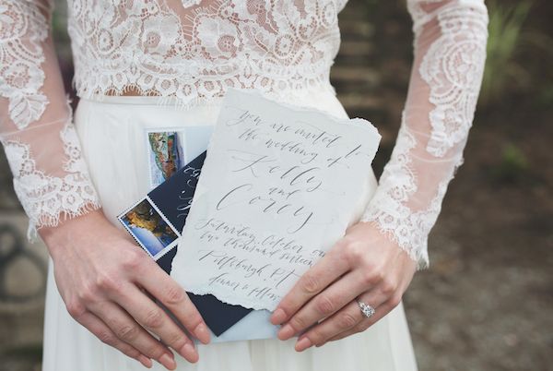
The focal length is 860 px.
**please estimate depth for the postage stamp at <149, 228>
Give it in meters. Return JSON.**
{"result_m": 0.745}

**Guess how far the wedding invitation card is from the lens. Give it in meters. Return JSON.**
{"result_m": 0.747}

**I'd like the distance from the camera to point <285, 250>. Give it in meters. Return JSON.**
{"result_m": 0.750}

